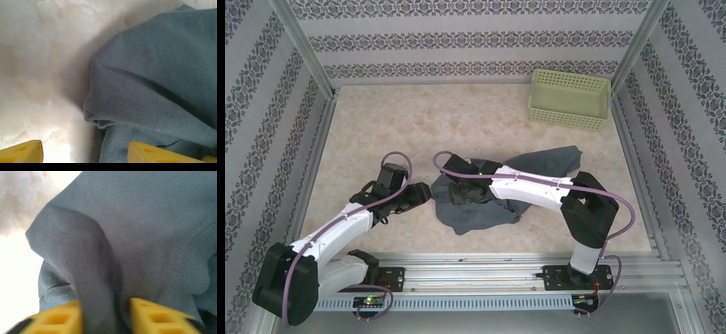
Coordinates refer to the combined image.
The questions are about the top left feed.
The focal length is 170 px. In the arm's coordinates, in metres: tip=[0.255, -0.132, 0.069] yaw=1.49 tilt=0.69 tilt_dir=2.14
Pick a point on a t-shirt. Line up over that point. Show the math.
T-shirt: pixel (151, 77)
Spot straight below the gripper: (48, 125)
Offset right in the picture ≈ 0.089 m
Offset up in the picture ≈ 0.040 m
Picture right, in the arm's axes = (cos(yaw), sin(yaw)) = (cos(1.49), sin(1.49)) = (0.081, 0.997)
Picture up, in the arm's axes = (-sin(yaw), cos(yaw)) = (-0.997, 0.081)
Move = offset right × picture right + offset up × picture up = 0.089 × (0.081, 0.997) + 0.040 × (-0.997, 0.081) = (-0.033, 0.092) m
Target = tip + move = (0.255, -0.132) + (-0.033, 0.092) = (0.222, -0.040) m
Distance to move = √((-0.033)² + 0.092²) = 0.098 m
Lined up already (within 0.02 m)? 0.098 ≥ 0.02, so no
